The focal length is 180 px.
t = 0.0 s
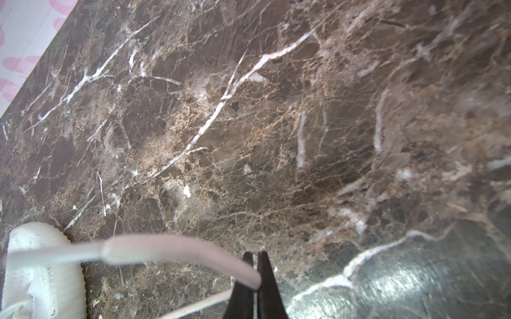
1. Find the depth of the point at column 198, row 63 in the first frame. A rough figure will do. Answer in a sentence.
Seen from the camera, the point at column 198, row 63 in the first frame lies at a depth of 18 cm.
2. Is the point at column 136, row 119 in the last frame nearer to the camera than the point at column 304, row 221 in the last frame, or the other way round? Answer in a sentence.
Of the point at column 304, row 221 in the last frame and the point at column 136, row 119 in the last frame, the shallower in depth is the point at column 304, row 221 in the last frame.
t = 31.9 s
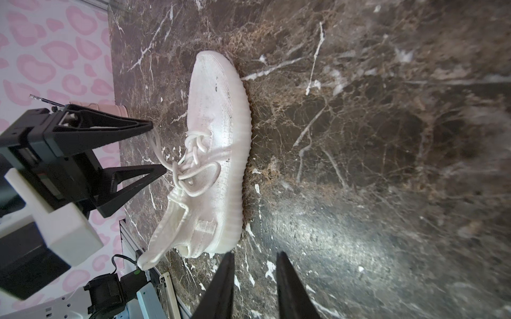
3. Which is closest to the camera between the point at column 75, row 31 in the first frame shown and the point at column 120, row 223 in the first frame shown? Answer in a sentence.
Between the point at column 75, row 31 in the first frame shown and the point at column 120, row 223 in the first frame shown, the one closer to the camera is the point at column 120, row 223 in the first frame shown.
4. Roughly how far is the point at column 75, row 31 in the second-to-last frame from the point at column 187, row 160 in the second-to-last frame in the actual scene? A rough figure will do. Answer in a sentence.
The segment joining the point at column 75, row 31 in the second-to-last frame and the point at column 187, row 160 in the second-to-last frame has a length of 29 cm.
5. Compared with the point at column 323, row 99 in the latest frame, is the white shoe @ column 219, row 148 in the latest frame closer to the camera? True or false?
False.
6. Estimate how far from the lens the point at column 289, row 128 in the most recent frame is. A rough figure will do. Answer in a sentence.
In camera coordinates, the point at column 289, row 128 in the most recent frame has a depth of 18 cm.
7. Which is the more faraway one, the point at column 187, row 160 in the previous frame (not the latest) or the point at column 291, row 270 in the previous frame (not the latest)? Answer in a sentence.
Out of the point at column 187, row 160 in the previous frame (not the latest) and the point at column 291, row 270 in the previous frame (not the latest), the one further from the camera is the point at column 187, row 160 in the previous frame (not the latest).
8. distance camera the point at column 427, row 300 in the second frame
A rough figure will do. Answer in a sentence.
The distance between the lens and the point at column 427, row 300 in the second frame is 12 cm.
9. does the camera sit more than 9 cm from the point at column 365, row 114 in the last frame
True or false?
True.
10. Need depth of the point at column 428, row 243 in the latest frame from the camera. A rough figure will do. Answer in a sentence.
The camera is separated from the point at column 428, row 243 in the latest frame by 12 cm.
